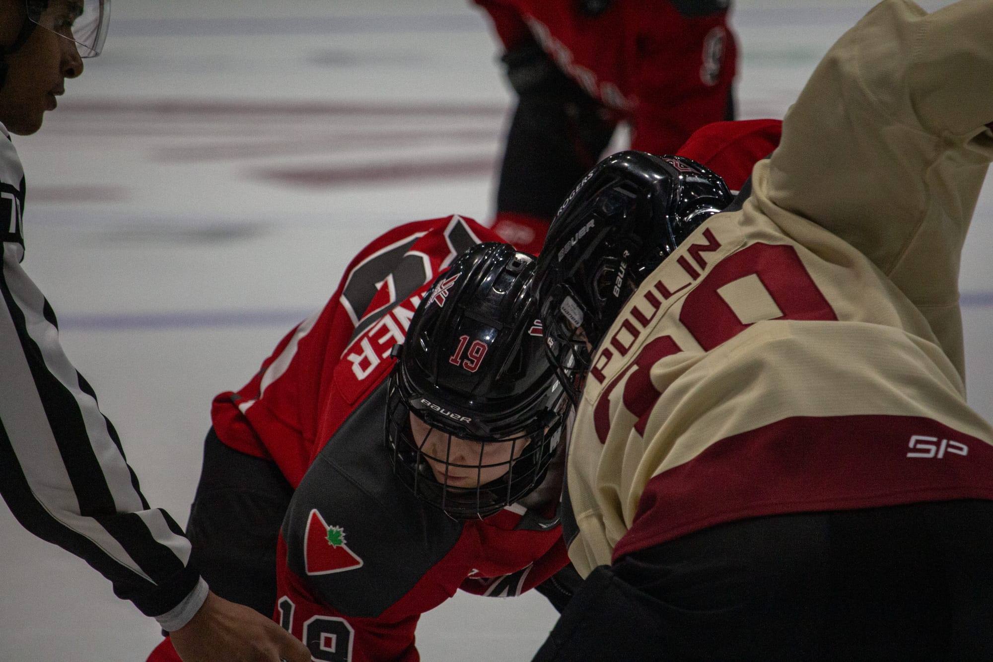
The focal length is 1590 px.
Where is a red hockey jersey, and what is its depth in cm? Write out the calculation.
Pixel: (352, 478)
Edge pixels: (352, 260), (394, 657)
Size in pixels = √((394 - 352)² + (657 - 260)²) = 399 px
True size ≈ 52.3 cm
Depth = focal length · true size / size in pixels = 1590 · 52.3 / 399 = 208.4 cm
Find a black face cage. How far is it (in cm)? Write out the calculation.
Pixel: (480, 493)
Edge pixels: (387, 449), (548, 461)
Size in pixels = √((548 - 387)² + (461 - 449)²) = 161 px
True size ≈ 20.4 cm
Depth = focal length · true size / size in pixels = 1590 · 20.4 / 161 = 201.5 cm
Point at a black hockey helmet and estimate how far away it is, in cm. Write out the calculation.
Pixel: (474, 388)
Edge pixels: (464, 517), (490, 243)
Size in pixels = √((490 - 464)² + (517 - 243)²) = 275 px
True size ≈ 34.2 cm
Depth = focal length · true size / size in pixels = 1590 · 34.2 / 275 = 197.7 cm
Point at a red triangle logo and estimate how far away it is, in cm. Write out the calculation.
Pixel: (326, 548)
Edge pixels: (308, 518), (341, 570)
Size in pixels = √((341 - 308)² + (570 - 518)²) = 62 px
True size ≈ 7.9 cm
Depth = focal length · true size / size in pixels = 1590 · 7.9 / 62 = 202.6 cm
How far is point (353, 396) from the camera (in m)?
2.15
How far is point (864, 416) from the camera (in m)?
1.38
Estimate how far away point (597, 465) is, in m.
1.49
